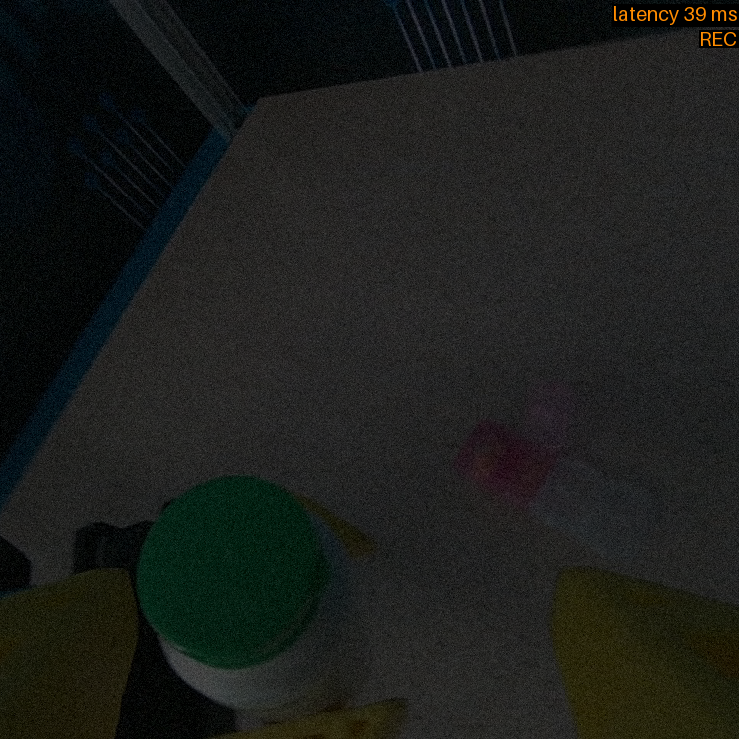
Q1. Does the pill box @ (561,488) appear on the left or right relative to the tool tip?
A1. Right

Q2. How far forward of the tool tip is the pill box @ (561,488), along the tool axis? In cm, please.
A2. 21.3 centimeters

